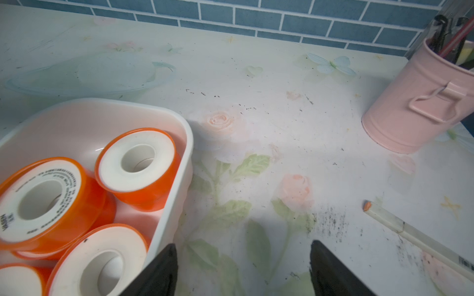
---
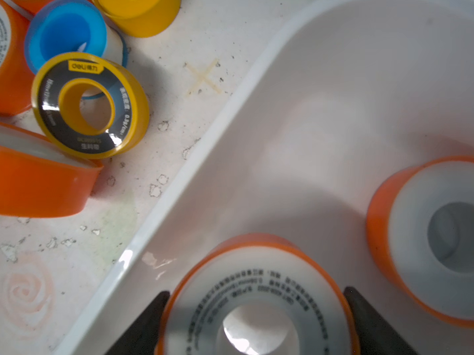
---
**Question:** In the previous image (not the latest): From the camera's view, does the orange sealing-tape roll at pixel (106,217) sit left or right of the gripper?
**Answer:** left

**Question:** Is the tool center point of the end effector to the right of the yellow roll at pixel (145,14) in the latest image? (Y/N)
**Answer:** Y

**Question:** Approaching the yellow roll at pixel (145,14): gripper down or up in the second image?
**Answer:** up

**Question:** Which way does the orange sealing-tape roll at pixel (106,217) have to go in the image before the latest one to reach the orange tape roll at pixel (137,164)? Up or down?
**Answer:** up

